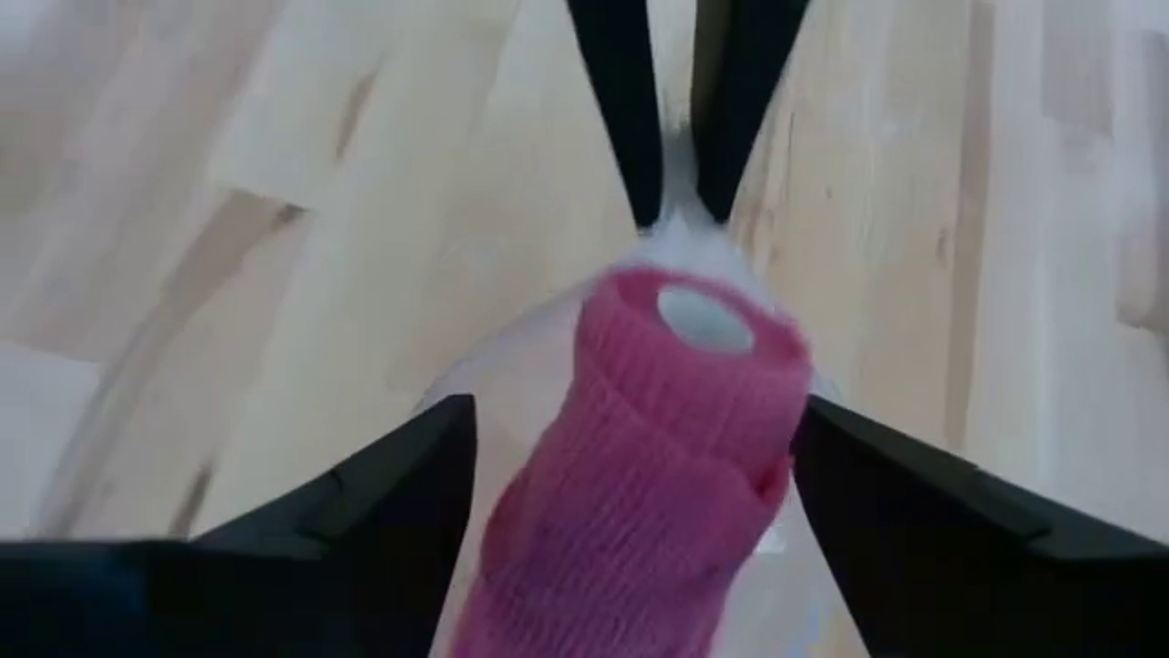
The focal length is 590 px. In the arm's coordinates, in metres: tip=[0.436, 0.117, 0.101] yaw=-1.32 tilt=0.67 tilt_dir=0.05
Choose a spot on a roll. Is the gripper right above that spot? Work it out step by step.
Roll: at (660, 456)
Going straight down, the gripper lands at: (638, 426)
Error right in the picture ≈ -0.004 m
Error up in the picture ≈ -0.007 m
Picture right, in the arm's axes = (cos(yaw), sin(yaw)) = (cos(-1.32), sin(-1.32)) = (0.248, -0.969)
Picture up, in the arm's axes = (-sin(yaw), cos(yaw)) = (0.969, 0.248)
Move = error right × picture right + error up × picture up = -0.004 × (0.248, -0.969) + (-0.007) × (0.969, 0.248) = (-0.008, 0.002) m
Goal = tip + move = (0.436, 0.117) + (-0.008, 0.002) = (0.428, 0.119) m
Distance to move = √((-0.008)² + 0.002²) = 0.008 m
Lined up (within 0.02 m)? 0.008 < 0.02, so yes
